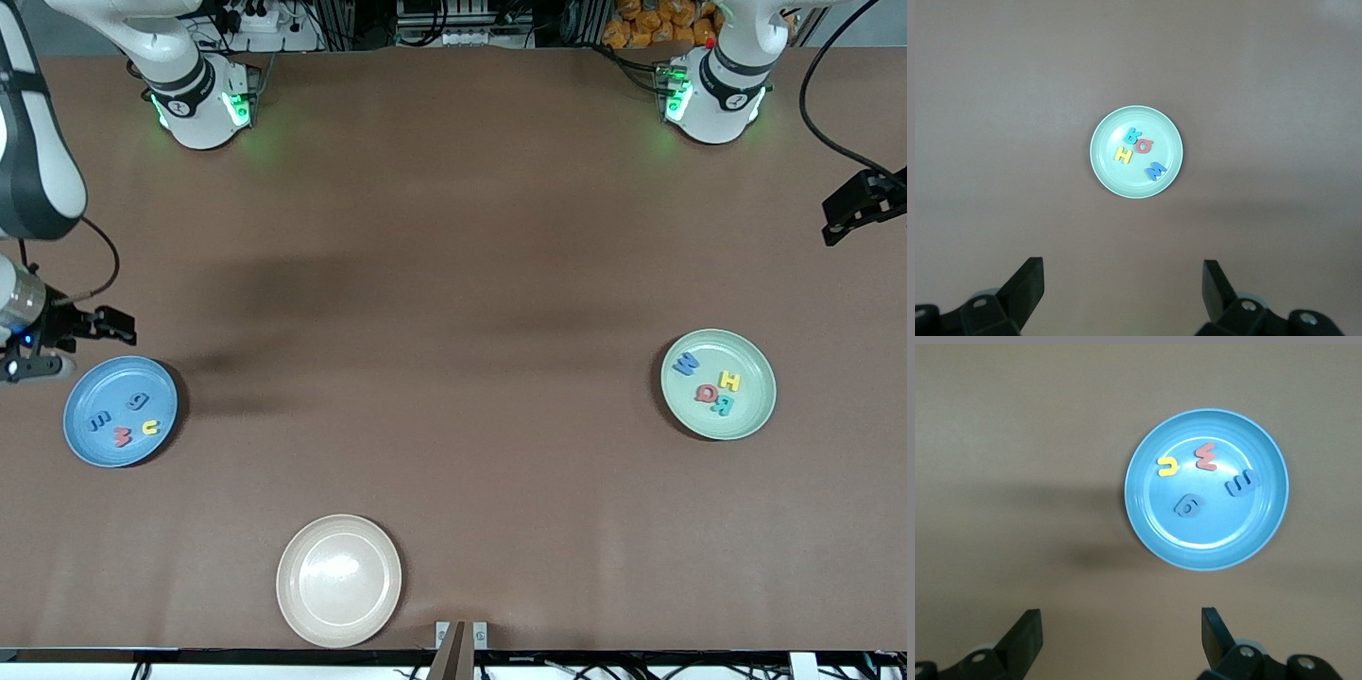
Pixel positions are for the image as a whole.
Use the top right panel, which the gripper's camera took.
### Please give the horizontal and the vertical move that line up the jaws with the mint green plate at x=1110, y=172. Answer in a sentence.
I'd say 2.2 inches left and 0.8 inches up.

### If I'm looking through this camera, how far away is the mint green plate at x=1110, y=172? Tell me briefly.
Looks like 23.8 inches.

